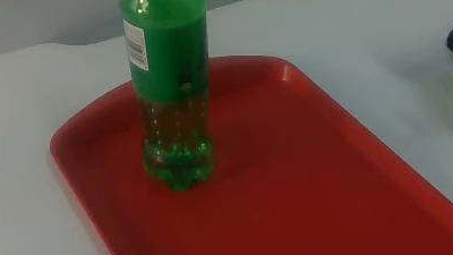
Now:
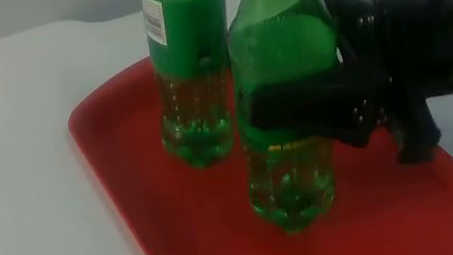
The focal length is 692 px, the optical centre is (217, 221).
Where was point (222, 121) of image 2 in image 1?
[203, 145]
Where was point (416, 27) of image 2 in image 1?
moved
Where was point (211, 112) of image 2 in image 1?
[192, 136]
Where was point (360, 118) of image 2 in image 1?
moved
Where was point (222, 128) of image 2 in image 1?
[203, 152]
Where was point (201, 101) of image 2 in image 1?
[182, 125]
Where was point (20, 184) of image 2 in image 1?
[1, 206]
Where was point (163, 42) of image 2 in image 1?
[145, 68]
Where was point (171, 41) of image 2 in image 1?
[153, 67]
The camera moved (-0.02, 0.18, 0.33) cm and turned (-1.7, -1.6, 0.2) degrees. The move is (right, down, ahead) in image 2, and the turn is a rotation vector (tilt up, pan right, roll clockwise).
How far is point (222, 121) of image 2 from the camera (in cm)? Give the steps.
In image 1: (203, 145)
Lens distortion: small
Corrected for the turn = (203, 145) rotated by (1.7, 1.6, -0.2) degrees = (222, 124)
Shift in y = 124 − 121 = 3 px, too small to triangulate
Depth ≈ 56.8 cm
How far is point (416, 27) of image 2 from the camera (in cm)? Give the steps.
In image 1: it moved, so can't triangulate
Depth ≈ 41.0 cm
